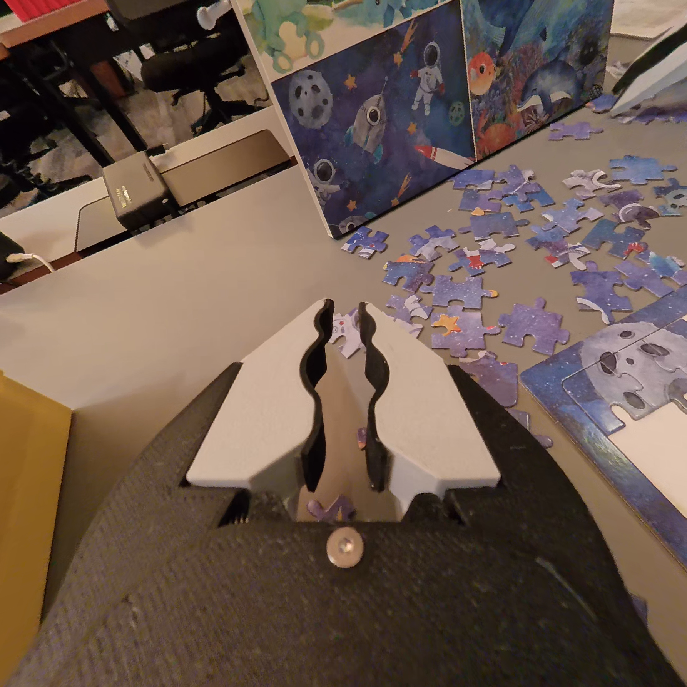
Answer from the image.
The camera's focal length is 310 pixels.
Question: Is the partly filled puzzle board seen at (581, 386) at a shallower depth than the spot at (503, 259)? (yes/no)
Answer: Yes.

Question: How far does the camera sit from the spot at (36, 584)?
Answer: Approximately 16.6 cm.

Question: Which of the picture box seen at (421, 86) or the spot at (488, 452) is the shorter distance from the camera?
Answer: The spot at (488, 452).

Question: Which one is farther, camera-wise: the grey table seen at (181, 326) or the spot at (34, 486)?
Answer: The grey table seen at (181, 326).

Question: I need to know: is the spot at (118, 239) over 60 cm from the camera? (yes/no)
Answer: No.

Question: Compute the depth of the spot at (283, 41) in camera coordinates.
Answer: Approximately 18.5 cm.

